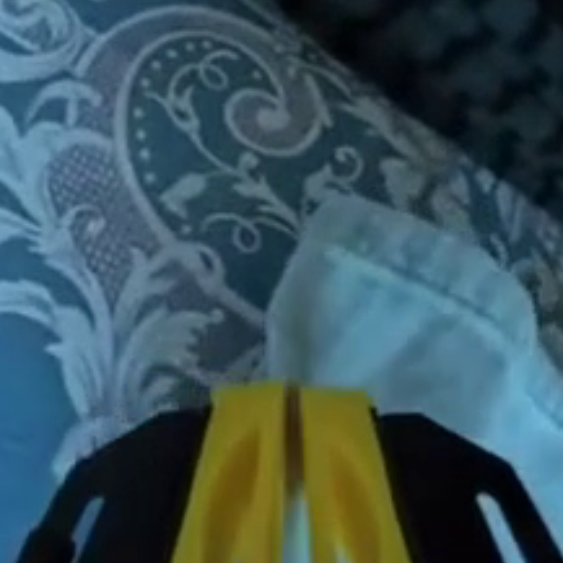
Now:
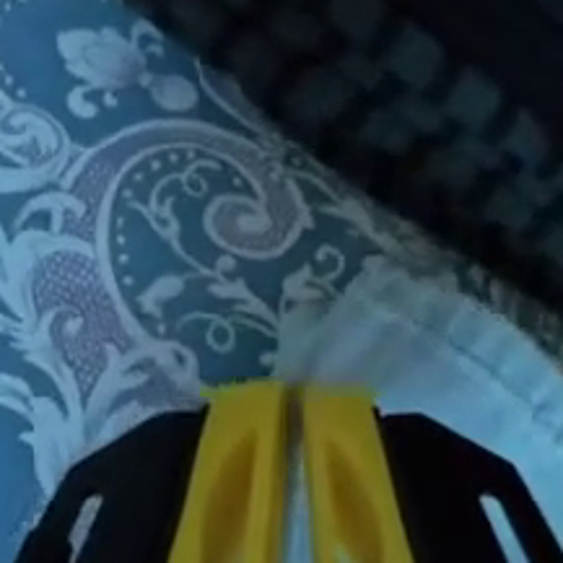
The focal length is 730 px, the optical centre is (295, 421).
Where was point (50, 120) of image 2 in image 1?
[59, 1]
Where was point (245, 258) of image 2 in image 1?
[266, 155]
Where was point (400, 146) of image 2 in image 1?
[431, 50]
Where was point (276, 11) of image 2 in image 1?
out of view
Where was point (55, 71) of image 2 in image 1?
out of view
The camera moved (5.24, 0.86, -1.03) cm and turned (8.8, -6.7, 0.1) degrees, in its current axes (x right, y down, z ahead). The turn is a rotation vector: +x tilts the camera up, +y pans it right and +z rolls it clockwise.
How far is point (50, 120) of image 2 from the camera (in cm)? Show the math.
In image 1: (59, 1)
Lens distortion: too large to triangulate
Depth ≈ 34.5 cm
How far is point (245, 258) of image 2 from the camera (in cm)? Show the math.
In image 1: (266, 155)
Lens distortion: too large to triangulate
Depth ≈ 36.7 cm
